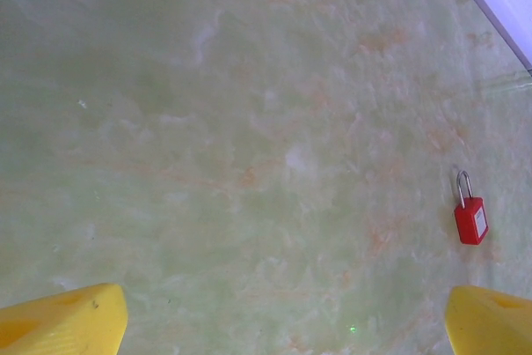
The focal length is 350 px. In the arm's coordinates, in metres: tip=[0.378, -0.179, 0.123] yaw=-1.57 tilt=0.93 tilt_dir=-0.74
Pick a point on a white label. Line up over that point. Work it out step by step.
White label: at (479, 217)
Spot straight below the gripper: (144, 249)
Gap right in the picture: about 0.385 m
Gap up in the picture: about 0.019 m
Picture right, in the arm's axes = (cos(yaw), sin(yaw)) = (cos(-1.57), sin(-1.57)) = (0.001, -1.000)
Picture up, in the arm's axes = (-sin(yaw), cos(yaw)) = (1.000, 0.001)
Move = gap right * picture right + gap up * picture up = 0.385 * (0.001, -1.000) + 0.019 * (1.000, 0.001) = (0.019, -0.385) m
New position = tip + move = (0.378, -0.179) + (0.019, -0.385) = (0.397, -0.564) m
Distance to move = sqrt(0.019^2 + (-0.385)^2) = 0.385 m
Lined up already (within 0.02 m)? 0.385 >= 0.02, so no
